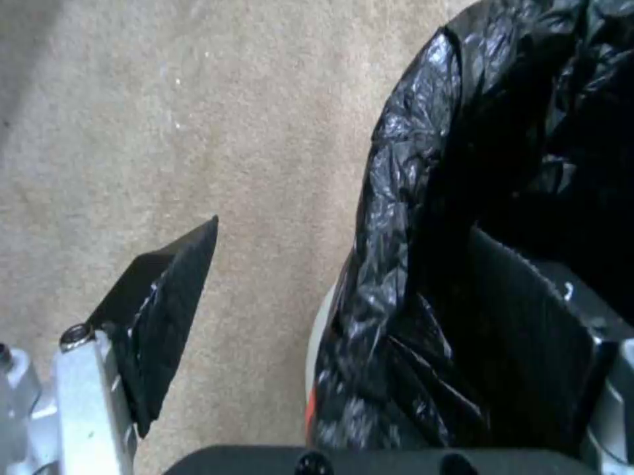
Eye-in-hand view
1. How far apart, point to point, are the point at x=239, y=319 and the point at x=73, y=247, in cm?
17.7 cm.
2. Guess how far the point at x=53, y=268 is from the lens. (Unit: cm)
32.3 cm.
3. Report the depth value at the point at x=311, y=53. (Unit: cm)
41.5 cm.
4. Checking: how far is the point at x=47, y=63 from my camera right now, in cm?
35.9 cm.
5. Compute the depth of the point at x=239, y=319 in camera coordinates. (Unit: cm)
34.3 cm.
